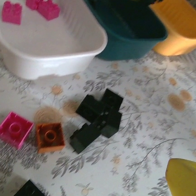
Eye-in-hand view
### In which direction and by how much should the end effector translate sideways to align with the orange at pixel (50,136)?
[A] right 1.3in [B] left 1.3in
[B] left 1.3in

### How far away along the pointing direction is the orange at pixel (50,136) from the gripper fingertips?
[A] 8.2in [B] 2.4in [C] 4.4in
[C] 4.4in

